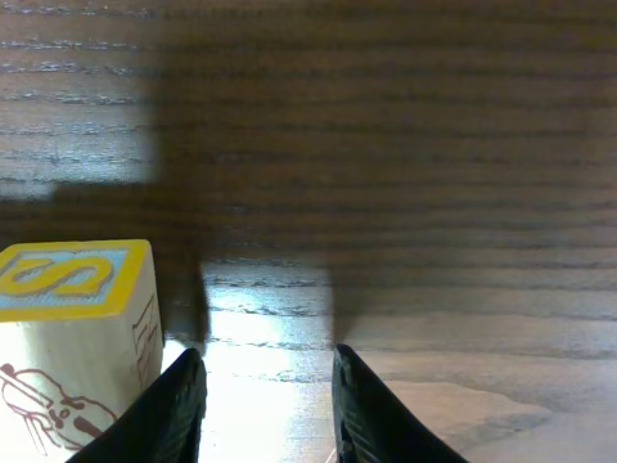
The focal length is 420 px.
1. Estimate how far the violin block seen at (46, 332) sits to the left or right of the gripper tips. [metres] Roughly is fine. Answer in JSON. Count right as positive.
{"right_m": -0.03}
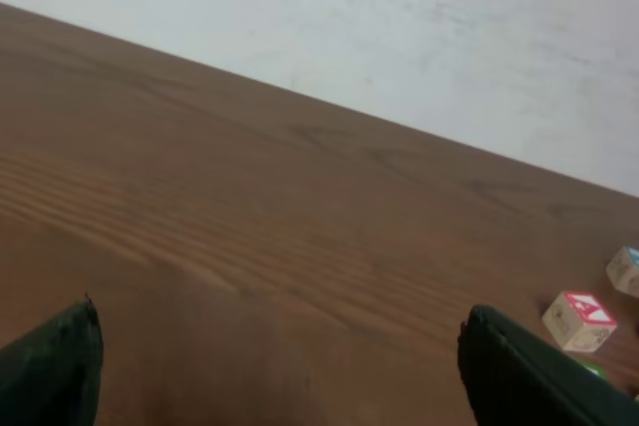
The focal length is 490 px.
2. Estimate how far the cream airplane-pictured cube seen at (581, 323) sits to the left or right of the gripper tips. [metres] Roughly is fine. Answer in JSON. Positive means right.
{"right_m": 0.21}
